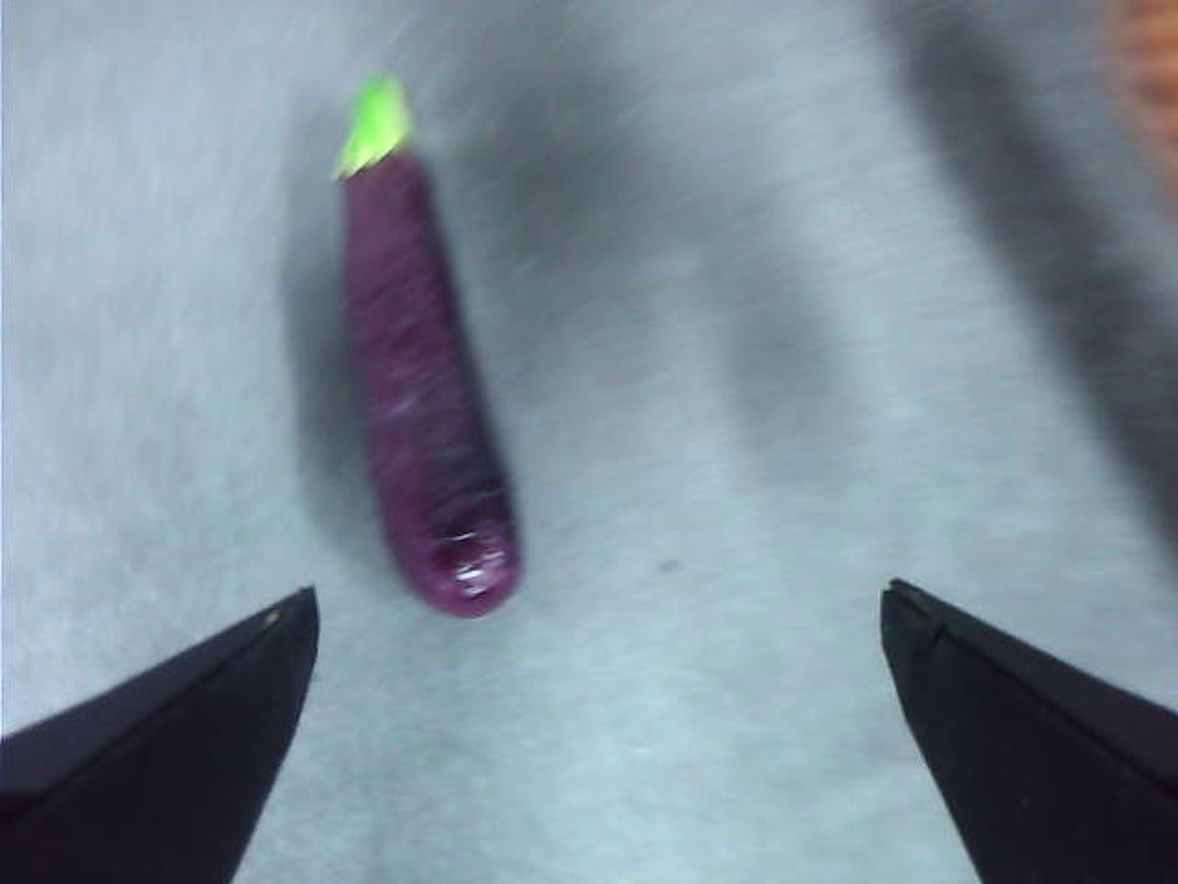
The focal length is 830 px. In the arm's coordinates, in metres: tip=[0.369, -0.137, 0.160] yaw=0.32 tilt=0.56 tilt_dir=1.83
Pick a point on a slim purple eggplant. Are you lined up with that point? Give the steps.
Slim purple eggplant: pixel (444, 496)
Going straight down, the gripper lands at: (587, 615)
Offset right in the picture ≈ -0.043 m
Offset up in the picture ≈ 0.035 m
Picture right, in the arm's axes = (cos(yaw), sin(yaw)) = (cos(0.32), sin(0.32)) = (0.949, 0.315)
Picture up, in the arm's axes = (-sin(yaw), cos(yaw)) = (-0.315, 0.949)
Move = offset right × picture right + offset up × picture up = -0.043 × (0.949, 0.315) + 0.035 × (-0.315, 0.949) = (-0.052, 0.020) m
New position = tip + move = (0.369, -0.137) + (-0.052, 0.020) = (0.317, -0.117) m
Length of the move = √((-0.052)² + 0.020²) = 0.056 m
Lined up (within 0.02 m)? 0.056 ≥ 0.02, so no
